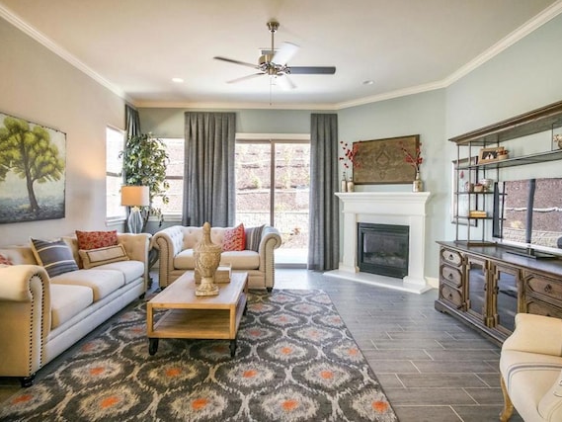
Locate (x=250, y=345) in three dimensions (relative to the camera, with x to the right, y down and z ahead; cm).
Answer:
(-26, 116, 265)

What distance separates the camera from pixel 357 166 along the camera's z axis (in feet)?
17.5

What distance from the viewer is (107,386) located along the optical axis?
204 cm

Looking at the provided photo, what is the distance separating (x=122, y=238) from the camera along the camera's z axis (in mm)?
3938

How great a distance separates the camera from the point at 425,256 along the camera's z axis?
465cm

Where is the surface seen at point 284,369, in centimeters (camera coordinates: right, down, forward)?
(3, 117, 229)

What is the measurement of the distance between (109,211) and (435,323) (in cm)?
474

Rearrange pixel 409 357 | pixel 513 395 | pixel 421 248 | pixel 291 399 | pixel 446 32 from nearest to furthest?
pixel 513 395 → pixel 291 399 → pixel 409 357 → pixel 446 32 → pixel 421 248

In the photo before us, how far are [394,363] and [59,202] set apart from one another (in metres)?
3.88

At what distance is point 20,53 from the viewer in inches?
117

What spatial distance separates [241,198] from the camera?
5.74 meters

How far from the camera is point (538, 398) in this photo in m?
1.34

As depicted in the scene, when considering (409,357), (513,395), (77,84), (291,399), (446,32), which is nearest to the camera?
(513,395)

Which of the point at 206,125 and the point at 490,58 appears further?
the point at 206,125

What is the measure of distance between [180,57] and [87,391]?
349 centimetres

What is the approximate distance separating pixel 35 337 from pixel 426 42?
14.3 ft

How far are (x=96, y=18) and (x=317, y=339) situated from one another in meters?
3.62

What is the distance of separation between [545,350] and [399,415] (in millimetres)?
858

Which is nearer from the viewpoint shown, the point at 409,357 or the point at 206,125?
the point at 409,357

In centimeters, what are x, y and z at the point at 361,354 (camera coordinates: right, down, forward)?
(66, 118, 254)

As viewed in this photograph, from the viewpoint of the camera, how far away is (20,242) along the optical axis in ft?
10.0

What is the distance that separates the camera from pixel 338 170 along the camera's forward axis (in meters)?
5.55
